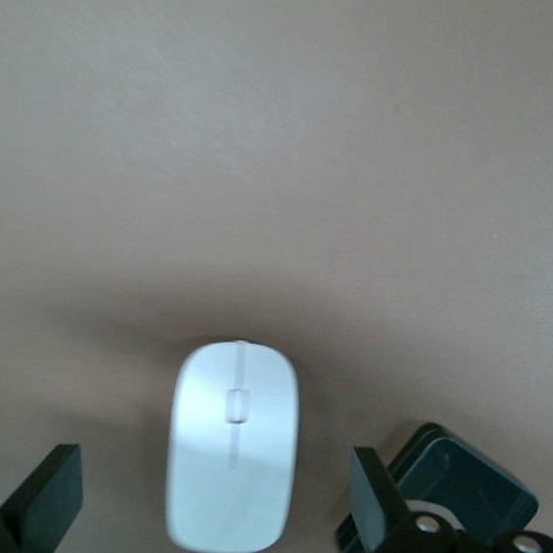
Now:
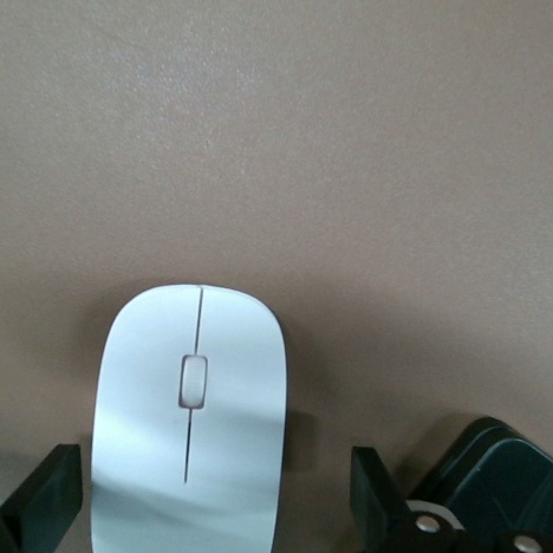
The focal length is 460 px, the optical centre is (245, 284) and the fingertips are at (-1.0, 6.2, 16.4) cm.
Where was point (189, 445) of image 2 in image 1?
[232, 447]
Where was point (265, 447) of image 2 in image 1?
[283, 447]
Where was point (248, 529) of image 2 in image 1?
[272, 499]
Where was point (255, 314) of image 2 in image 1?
[277, 362]
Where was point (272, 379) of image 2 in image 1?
[287, 403]
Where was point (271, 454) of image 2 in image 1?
[286, 451]
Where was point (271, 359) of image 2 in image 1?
[287, 390]
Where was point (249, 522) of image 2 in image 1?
[273, 495]
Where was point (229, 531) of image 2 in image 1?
[259, 499]
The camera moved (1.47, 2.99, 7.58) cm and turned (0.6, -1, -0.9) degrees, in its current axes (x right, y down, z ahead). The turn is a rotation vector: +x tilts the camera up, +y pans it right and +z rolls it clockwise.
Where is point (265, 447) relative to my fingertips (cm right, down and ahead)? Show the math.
Same point in image 1: (283, 447)
Lens distortion: small
Without the rotation = (283, 447) rotated by (-0.6, 1, 0.9) degrees = (289, 453)
Disparity in x = 289 - 265 = 24 px
Pixels from centre = 289 - 245 = 44 px
Depth = (focal length · move right - pixels from centre · move ahead) / disparity = (460 · 1.47 - 44 · 7.58) / 24 = (676.2 - 333.52) / 24 = 342.68 / 24 = 14.3 cm
Right of the camera = (x - centre x) · depth / focal length = (265 - 245) · 14.3 / 460 = 0.6 cm
Down from the camera = (y - centre y) · depth / focal length = (447 - 284) · 14.3 / 460 = 5.1 cm
From the fingertips = (right, down, depth) - fingertips = (0.6, 5.1, 14.3) - (-1.0, 6.2, 16.4) = (1.6, -1.1, -2.1) cm
Between the fingers? maybe
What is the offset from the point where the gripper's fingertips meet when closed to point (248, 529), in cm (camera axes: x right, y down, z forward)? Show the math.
Same point in image 1: (272, 499)
Lens distortion: small
Without the rotation = (272, 499) rotated by (-0.6, 1, 0.9) degrees = (277, 506)
Disparity in x = 277 - 248 = 29 px
Pixels from centre = 277 - 245 = 32 px
Depth = (focal length · move right - pixels from centre · move ahead) / disparity = (460 · 1.47 - 32 · 7.58) / 29 = (676.2 - 242.56) / 29 = 433.64 / 29 = 15.0 cm
Right of the camera ≈ 0.1 cm
Down from the camera ≈ 8.2 cm
From the fingertips = (right, down, depth) - fingertips = (0.1, 8.2, 15.0) - (-1.0, 6.2, 16.4) = (1.1, 2.0, -1.4) cm
Between the fingers? maybe
